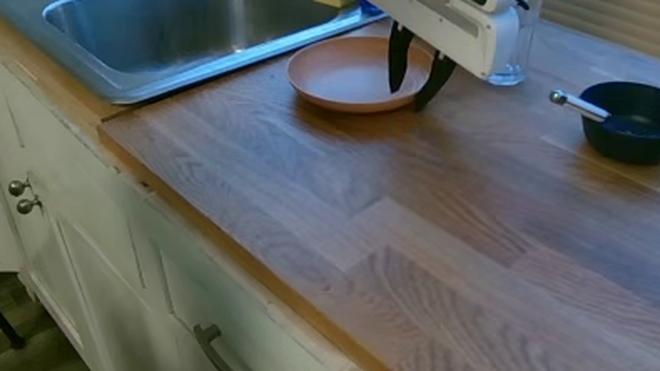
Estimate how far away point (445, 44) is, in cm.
71.0
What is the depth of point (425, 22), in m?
0.720
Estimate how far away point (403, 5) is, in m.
0.734
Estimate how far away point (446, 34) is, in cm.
70.4
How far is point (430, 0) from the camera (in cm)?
70.9
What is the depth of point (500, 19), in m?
0.654
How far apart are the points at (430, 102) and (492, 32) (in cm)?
14.8
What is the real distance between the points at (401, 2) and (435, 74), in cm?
8.9
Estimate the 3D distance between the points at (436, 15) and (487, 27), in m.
0.070
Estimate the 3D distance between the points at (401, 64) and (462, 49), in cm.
10.8
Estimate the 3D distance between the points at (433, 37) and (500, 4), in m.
0.105
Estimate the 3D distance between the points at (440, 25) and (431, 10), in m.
0.019
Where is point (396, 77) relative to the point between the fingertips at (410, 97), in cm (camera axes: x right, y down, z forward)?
-1.6, -2.4, -0.8
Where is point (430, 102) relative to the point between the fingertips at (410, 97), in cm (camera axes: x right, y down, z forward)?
2.3, 0.7, -2.6
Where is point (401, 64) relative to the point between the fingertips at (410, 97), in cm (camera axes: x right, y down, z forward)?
-1.1, -3.9, -1.8
